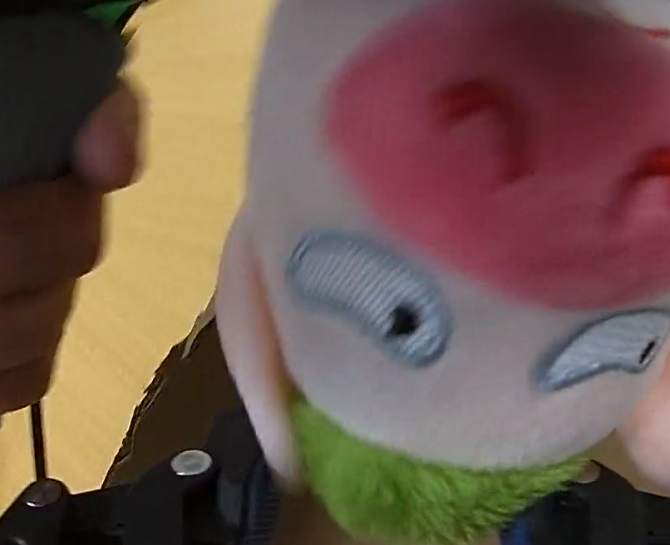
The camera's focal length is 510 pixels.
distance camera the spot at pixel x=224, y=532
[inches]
2.9 in
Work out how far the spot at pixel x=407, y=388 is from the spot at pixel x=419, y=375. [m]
0.003 m
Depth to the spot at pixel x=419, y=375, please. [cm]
6.6 cm
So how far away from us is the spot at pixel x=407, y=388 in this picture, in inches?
2.6 in
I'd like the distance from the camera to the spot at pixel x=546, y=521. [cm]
7.2 cm
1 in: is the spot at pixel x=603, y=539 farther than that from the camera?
Yes
